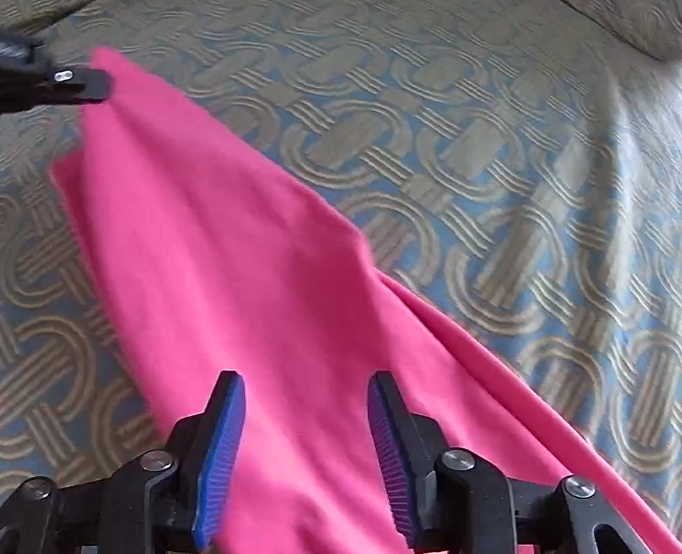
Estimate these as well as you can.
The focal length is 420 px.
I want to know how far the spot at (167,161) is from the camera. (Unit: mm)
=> 207 mm
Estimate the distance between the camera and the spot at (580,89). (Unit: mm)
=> 314 mm
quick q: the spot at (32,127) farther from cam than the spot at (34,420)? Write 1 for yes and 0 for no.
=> 1
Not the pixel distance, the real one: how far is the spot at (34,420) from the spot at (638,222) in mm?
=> 392 mm
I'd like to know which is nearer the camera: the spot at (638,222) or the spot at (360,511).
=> the spot at (360,511)
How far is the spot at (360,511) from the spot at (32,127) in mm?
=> 355 mm
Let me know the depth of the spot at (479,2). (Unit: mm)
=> 379 mm
